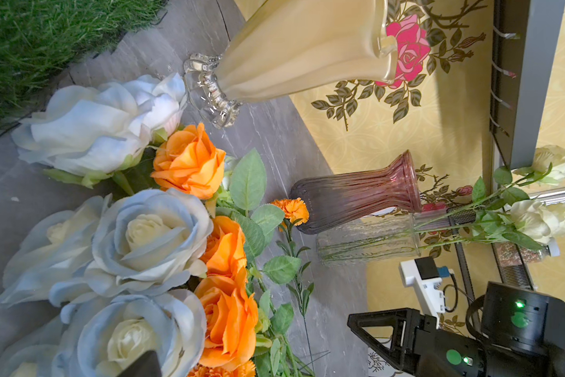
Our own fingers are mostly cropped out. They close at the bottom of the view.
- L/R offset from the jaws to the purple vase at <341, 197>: right 10.0 centimeters
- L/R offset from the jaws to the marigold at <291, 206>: right 1.2 centimeters
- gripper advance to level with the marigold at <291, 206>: 32.3 centimeters
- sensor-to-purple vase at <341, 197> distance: 45.8 centimeters
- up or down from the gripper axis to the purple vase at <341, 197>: down
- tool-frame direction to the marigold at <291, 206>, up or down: down
